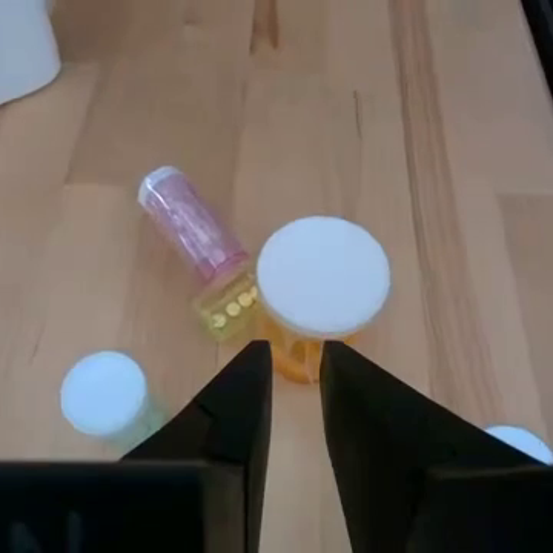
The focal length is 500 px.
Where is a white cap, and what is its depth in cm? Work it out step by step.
Position in the image: (323, 263)
Opposite edges: (257, 278), (389, 278)
Span in the image = 389 − 257 = 132 px
True span ≈ 4.4 cm
Distance = focal length × true span ÷ span in the image = 500 × 4.4 ÷ 132 = 16.7 cm
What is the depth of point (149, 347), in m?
0.23
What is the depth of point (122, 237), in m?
0.26
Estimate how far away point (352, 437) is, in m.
0.08
